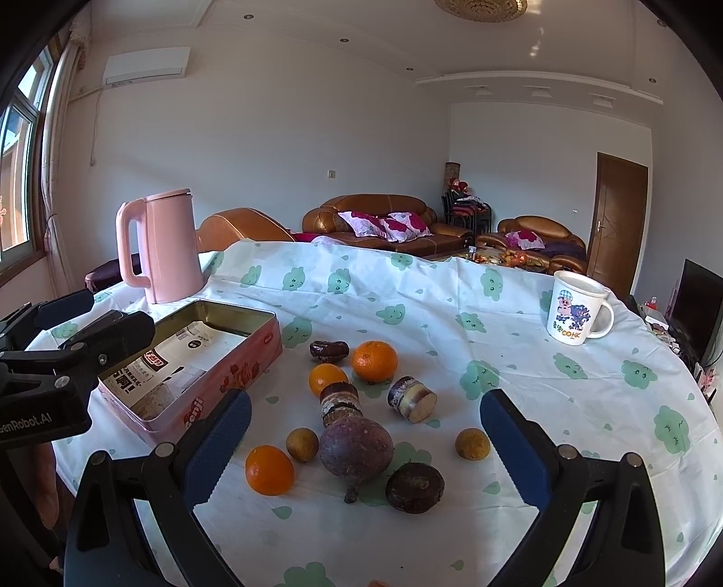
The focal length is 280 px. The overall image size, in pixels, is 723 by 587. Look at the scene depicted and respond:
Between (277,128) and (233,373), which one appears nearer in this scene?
(233,373)

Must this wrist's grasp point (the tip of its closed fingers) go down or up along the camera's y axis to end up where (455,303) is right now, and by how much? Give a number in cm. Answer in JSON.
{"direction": "up", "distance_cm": 5.0}

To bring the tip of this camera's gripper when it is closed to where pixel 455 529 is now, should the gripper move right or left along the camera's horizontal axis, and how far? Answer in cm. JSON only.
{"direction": "right", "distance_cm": 5.8}

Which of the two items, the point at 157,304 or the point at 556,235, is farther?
the point at 556,235

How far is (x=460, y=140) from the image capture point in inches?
156.58

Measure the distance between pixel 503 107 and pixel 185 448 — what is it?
516.9 cm

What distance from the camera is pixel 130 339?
96 mm

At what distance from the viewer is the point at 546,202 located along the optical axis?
130.31 inches

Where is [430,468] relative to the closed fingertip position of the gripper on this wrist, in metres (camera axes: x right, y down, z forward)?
(0.043, 0.069, 0.032)

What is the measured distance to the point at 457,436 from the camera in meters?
0.213

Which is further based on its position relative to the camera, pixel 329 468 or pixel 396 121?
pixel 396 121

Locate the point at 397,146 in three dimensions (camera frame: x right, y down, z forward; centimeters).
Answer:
(46.1, -231.1, 338.7)

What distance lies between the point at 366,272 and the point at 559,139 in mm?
4494

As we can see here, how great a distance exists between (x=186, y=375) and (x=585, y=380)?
48.8 cm

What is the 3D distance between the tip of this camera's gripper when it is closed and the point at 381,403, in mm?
135

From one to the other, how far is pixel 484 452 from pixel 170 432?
243 mm

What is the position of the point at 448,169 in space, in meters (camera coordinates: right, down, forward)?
(1.474, -2.511, 4.290)

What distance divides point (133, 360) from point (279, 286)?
31.4cm

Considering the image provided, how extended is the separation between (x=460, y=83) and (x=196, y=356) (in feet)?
15.172

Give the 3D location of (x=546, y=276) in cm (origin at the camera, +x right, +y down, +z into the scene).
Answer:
(36.2, -6.9, 46.8)

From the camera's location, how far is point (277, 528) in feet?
0.435

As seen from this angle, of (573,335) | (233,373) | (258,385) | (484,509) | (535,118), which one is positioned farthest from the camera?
(535,118)

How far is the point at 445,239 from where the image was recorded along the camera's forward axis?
3222 millimetres

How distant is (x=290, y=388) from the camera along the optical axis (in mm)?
264

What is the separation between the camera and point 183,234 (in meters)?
0.438

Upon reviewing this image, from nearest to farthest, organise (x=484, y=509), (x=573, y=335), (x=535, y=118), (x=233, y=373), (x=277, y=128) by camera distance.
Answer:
(x=484, y=509) < (x=233, y=373) < (x=573, y=335) < (x=277, y=128) < (x=535, y=118)

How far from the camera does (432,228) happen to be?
352.8 centimetres
